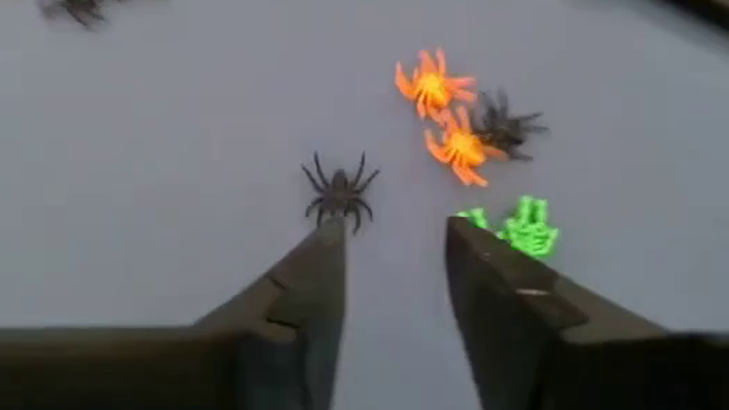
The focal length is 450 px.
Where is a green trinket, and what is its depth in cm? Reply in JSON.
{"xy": [520, 225], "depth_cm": 16.9}
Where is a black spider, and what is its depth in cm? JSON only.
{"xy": [338, 189], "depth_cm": 18.1}
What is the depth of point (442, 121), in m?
0.193
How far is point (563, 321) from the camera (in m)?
0.060
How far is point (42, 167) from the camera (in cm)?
18.0
